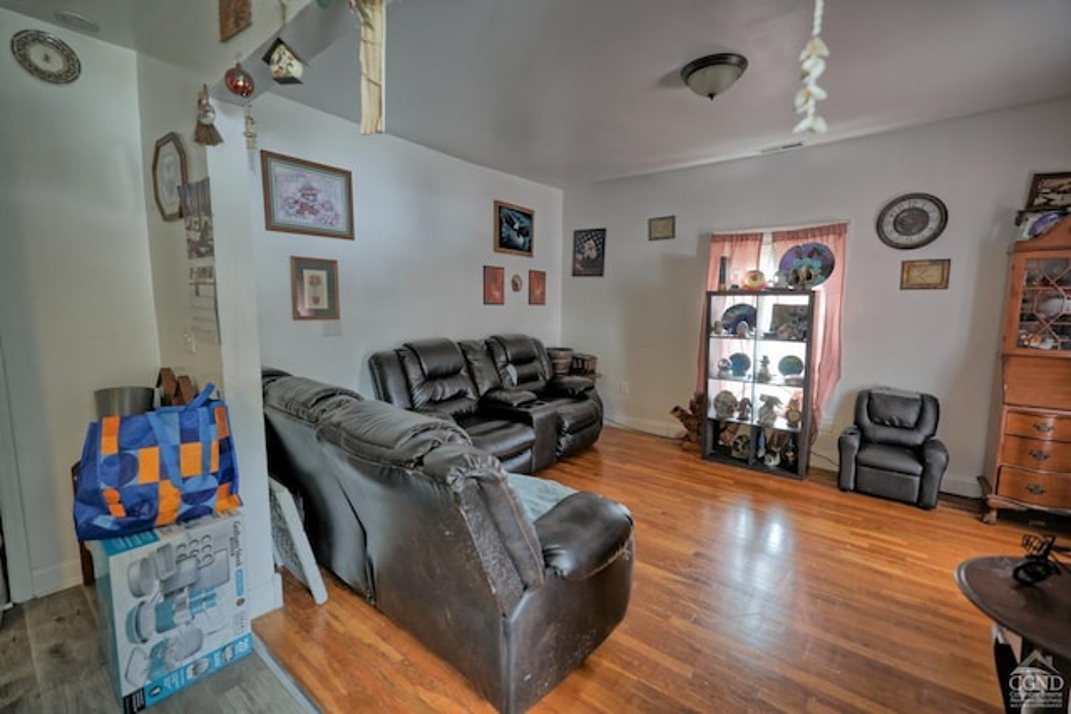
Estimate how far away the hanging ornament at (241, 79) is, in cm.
153.8
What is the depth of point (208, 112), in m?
1.656
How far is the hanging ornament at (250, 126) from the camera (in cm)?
188.8
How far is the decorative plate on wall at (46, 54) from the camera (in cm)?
194.1
